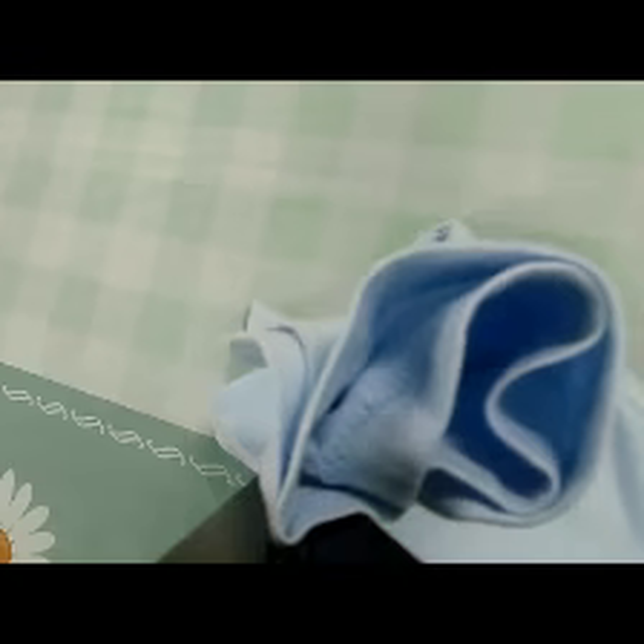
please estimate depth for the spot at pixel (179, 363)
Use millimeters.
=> 431mm
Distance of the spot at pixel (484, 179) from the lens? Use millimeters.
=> 363mm
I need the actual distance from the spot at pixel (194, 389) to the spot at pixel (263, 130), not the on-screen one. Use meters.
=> 0.174m
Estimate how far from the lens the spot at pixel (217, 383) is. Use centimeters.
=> 41.6cm
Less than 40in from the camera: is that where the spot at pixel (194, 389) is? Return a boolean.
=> true
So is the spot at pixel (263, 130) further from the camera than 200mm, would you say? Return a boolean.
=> true
